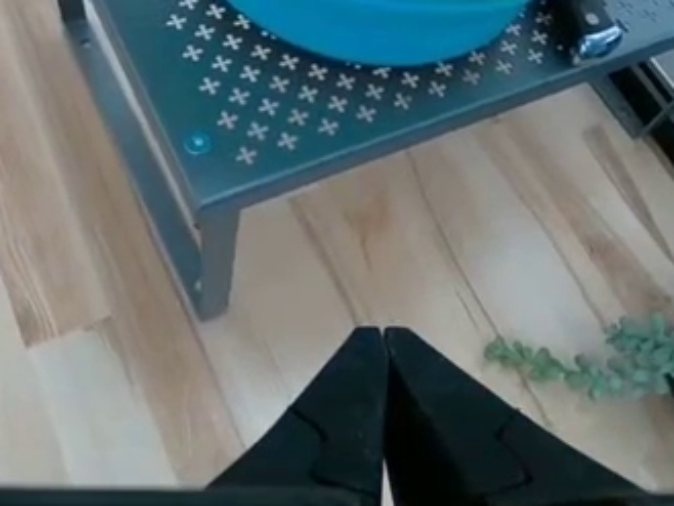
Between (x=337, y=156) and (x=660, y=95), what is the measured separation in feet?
0.978

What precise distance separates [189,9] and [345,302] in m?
0.174

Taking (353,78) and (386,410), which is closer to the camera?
(386,410)

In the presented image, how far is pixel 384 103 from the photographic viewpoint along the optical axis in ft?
0.820

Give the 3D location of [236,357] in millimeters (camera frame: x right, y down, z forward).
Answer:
(-51, 53, 340)

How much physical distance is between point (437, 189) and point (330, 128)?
0.173 metres

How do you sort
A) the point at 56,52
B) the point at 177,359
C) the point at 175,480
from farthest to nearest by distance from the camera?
1. the point at 56,52
2. the point at 177,359
3. the point at 175,480

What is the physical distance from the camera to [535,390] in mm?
360

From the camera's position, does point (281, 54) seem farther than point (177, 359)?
No

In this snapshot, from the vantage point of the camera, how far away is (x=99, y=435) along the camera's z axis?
0.313 m

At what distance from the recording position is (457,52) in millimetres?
244

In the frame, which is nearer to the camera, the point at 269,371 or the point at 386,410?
the point at 386,410

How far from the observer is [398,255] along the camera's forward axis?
380 millimetres

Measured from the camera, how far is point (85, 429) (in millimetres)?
313

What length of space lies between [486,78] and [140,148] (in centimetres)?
20.6

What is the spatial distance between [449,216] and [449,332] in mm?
72

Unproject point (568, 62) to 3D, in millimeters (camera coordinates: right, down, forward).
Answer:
(95, -79, 274)

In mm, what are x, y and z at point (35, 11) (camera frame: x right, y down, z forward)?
(-188, -151, 406)

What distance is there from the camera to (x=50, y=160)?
36.6 cm

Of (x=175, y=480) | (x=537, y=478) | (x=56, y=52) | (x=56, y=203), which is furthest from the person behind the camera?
(x=56, y=52)

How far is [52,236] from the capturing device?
34.9 cm

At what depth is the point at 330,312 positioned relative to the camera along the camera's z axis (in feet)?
1.177

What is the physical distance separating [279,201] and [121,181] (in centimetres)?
8.9
